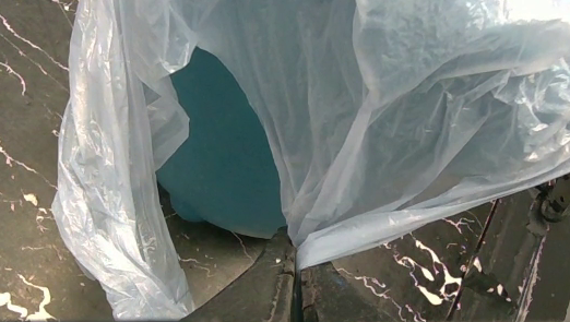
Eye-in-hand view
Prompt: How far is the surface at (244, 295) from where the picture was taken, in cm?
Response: 9.0 cm.

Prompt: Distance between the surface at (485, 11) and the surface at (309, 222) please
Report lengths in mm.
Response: 59 mm.

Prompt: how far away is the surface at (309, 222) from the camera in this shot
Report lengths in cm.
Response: 11.3 cm.

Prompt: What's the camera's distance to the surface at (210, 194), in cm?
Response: 27.6 cm.

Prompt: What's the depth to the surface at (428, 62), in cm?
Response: 8.5 cm.

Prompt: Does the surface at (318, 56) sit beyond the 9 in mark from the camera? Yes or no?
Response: No.

